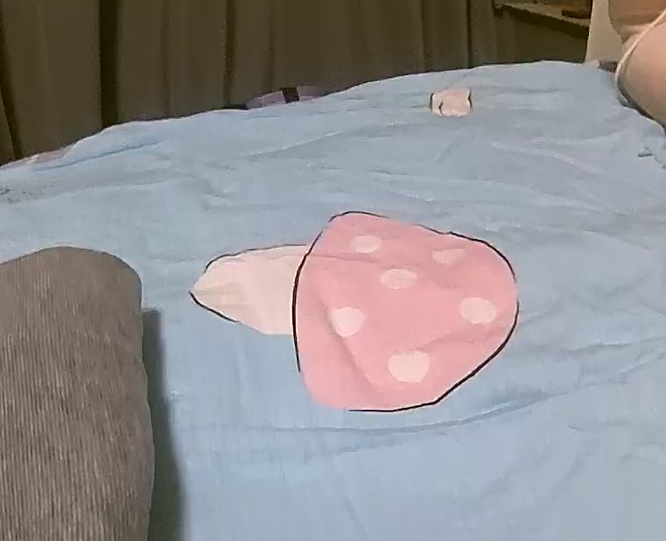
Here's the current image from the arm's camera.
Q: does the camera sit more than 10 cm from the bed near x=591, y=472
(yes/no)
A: Yes.
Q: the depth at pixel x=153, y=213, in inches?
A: 14.0 in.
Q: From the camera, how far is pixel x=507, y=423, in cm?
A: Somewhere near 20.6 cm.
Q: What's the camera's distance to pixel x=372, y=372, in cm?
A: Roughly 23.2 cm.
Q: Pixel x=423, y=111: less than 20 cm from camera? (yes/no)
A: No.
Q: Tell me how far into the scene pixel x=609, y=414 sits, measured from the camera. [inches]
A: Looks like 8.2 in.
